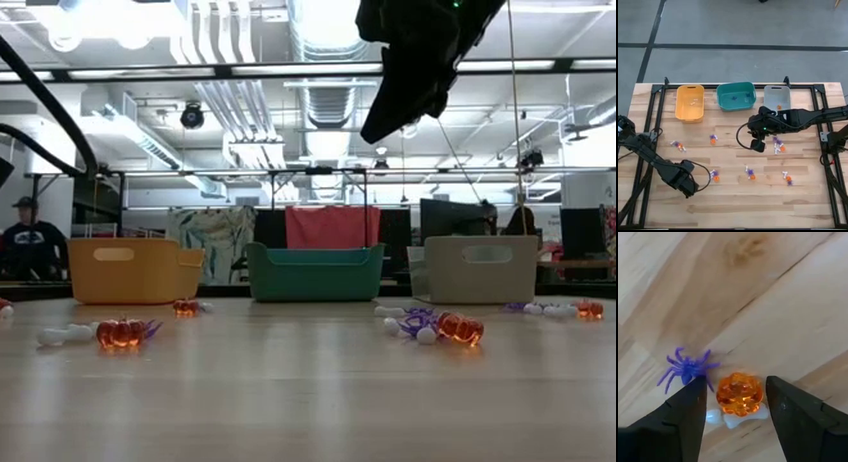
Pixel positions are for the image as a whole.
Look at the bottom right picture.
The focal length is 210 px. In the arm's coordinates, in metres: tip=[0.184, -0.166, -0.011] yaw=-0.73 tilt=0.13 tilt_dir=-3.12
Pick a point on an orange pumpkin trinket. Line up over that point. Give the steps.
Orange pumpkin trinket: pixel (738, 393)
Going straight down, the gripper lands at: (738, 384)
Error right in the picture ≈ 0.001 m
Error up in the picture ≈ -0.004 m
Picture right, in the arm's axes = (cos(yaw), sin(yaw)) = (cos(-0.73), sin(-0.73)) = (0.745, -0.667)
Picture up, in the arm's axes = (-sin(yaw), cos(yaw)) = (0.667, 0.745)
Move = error right × picture right + error up × picture up = 0.001 × (0.745, -0.667) + (-0.004) × (0.667, 0.745) = (-0.002, -0.004) m
New position = tip + move = (0.184, -0.166) + (-0.002, -0.004) = (0.182, -0.170) m
Distance to move = √((-0.002)² + (-0.004)²) = 0.004 m
Already lined up (within 0.02 m)? 0.004 < 0.02, so yes
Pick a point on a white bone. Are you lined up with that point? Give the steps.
White bone: pixel (733, 418)
Going straight down, the gripper lands at: (738, 384)
Error right in the picture ≈ -0.003 m
Error up in the picture ≈ -0.023 m
Picture right, in the arm's axes = (cos(yaw), sin(yaw)) = (cos(-0.73), sin(-0.73)) = (0.745, -0.667)
Picture up, in the arm's axes = (-sin(yaw), cos(yaw)) = (0.667, 0.745)
Move = error right × picture right + error up × picture up = -0.003 × (0.745, -0.667) + (-0.023) × (0.667, 0.745) = (-0.018, -0.015) m
New position = tip + move = (0.184, -0.166) + (-0.018, -0.015) = (0.166, -0.181) m
Distance to move = √((-0.018)² + (-0.015)²) = 0.023 m
Lined up (within 0.02 m)? 0.023 ≥ 0.02, so no
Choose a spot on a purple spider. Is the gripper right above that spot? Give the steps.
Purple spider: pixel (684, 368)
Going straight down, the gripper lands at: (738, 384)
Error right in the picture ≈ -0.030 m
Error up in the picture ≈ 0.007 m
Picture right, in the arm's axes = (cos(yaw), sin(yaw)) = (cos(-0.73), sin(-0.73)) = (0.745, -0.667)
Picture up, in the arm's axes = (-sin(yaw), cos(yaw)) = (0.667, 0.745)
Move = error right × picture right + error up × picture up = -0.030 × (0.745, -0.667) + 0.007 × (0.667, 0.745) = (-0.018, 0.025) m
New position = tip + move = (0.184, -0.166) + (-0.018, 0.025) = (0.166, -0.141) m
Distance to move = √((-0.018)² + 0.025²) = 0.031 m
Lined up (within 0.02 m)? 0.031 ≥ 0.02, so no
